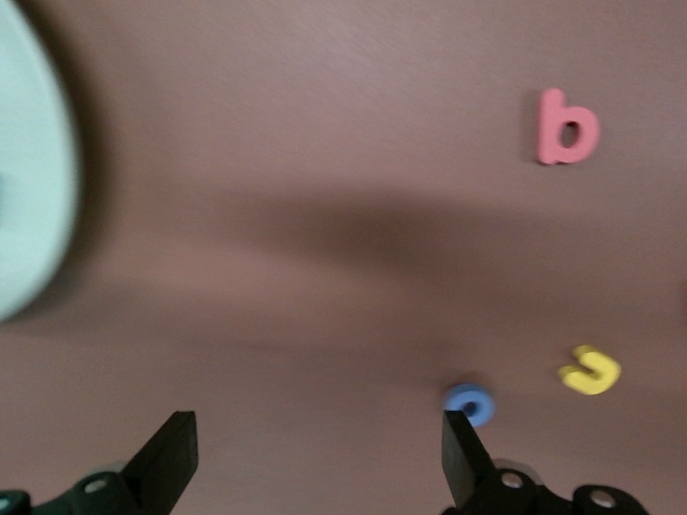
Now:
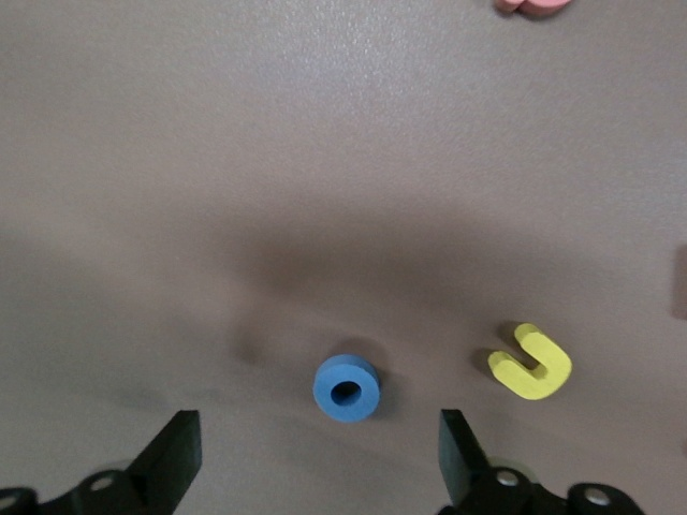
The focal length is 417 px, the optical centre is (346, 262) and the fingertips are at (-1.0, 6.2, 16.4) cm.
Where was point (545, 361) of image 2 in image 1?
[600, 369]
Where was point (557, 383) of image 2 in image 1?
[610, 382]
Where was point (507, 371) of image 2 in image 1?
[574, 379]
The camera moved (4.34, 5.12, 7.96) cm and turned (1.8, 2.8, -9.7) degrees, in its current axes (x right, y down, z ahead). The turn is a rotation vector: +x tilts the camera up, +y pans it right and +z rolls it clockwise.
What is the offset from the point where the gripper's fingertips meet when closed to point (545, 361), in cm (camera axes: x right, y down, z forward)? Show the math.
Same point in image 1: (600, 369)
Lens distortion: small
Without the rotation = (600, 369) rotated by (-1.8, -2.8, 9.7) degrees = (553, 419)
Shift in y = 419 - 361 = 58 px
Pixels from centre = 419 - 262 = 157 px
Depth = (focal length * move down - pixels from centre * move ahead) / shift = (417 * 5.12 - 157 * 7.96) / 58 = (2135.04 - 1249.72) / 58 = 885.32 / 58 = 15.3 cm
Right of the camera = (x - centre x) * depth / focal length = (545 - 346) * 15.3 / 417 = 7.3 cm
Down from the camera = (y - centre y) * depth / focal length = (361 - 262) * 15.3 / 417 = 3.6 cm
Offset = (right, down, depth) - fingertips = (7.3, 3.6, 15.3) - (-1.0, 6.2, 16.4) = (8.3, -2.6, -1.1) cm
Between the fingers? no
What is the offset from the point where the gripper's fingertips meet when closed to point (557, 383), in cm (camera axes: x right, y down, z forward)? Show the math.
Same point in image 1: (610, 382)
Lens distortion: small
Without the rotation = (610, 382) rotated by (-1.8, -2.8, 9.7) degrees = (561, 433)
Shift in y = 433 - 383 = 50 px
Pixels from centre = 433 - 262 = 171 px
Depth = (focal length * move down - pixels from centre * move ahead) / shift = (417 * 5.12 - 171 * 7.96) / 50 = (2135.04 - 1361.16) / 50 = 773.88 / 50 = 15.5 cm
Right of the camera = (x - centre x) * depth / focal length = (557 - 346) * 15.5 / 417 = 7.8 cm
Down from the camera = (y - centre y) * depth / focal length = (383 - 262) * 15.5 / 417 = 4.5 cm
Offset = (right, down, depth) - fingertips = (7.8, 4.5, 15.5) - (-1.0, 6.2, 16.4) = (8.8, -1.7, -0.9) cm
Between the fingers? no
